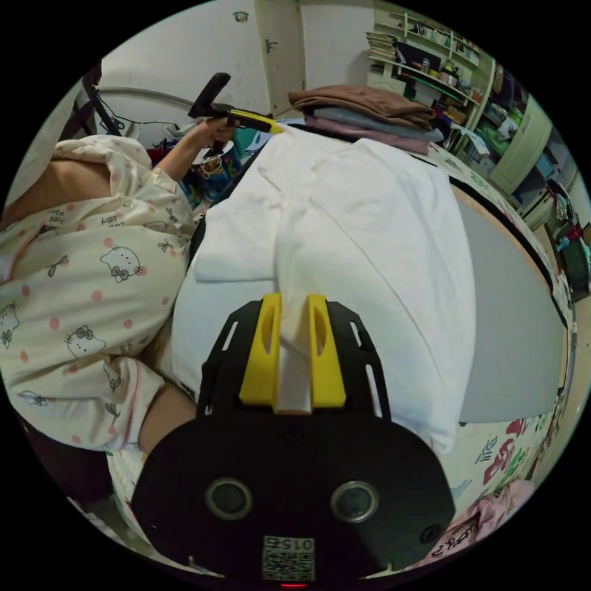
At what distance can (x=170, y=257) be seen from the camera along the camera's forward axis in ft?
0.99

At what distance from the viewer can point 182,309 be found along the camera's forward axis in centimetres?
30.0

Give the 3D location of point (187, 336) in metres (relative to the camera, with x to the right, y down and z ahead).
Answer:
(-0.202, 0.066, 0.282)

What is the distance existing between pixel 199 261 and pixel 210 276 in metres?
0.04

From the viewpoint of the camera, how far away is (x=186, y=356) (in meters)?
0.27

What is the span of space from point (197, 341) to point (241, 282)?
13.3 centimetres

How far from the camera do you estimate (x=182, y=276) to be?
0.33 m

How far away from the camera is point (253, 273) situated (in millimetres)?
304

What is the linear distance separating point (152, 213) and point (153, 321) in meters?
0.23

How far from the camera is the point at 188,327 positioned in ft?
0.94

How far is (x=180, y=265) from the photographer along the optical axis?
1.080 feet

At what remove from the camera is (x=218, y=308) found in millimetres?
295

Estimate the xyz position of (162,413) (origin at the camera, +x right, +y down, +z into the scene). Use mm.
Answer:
(-278, 234, 250)

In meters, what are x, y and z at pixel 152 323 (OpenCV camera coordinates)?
(-0.281, 0.045, 0.268)

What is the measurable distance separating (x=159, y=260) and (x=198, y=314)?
0.14 metres

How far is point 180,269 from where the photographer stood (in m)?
0.33
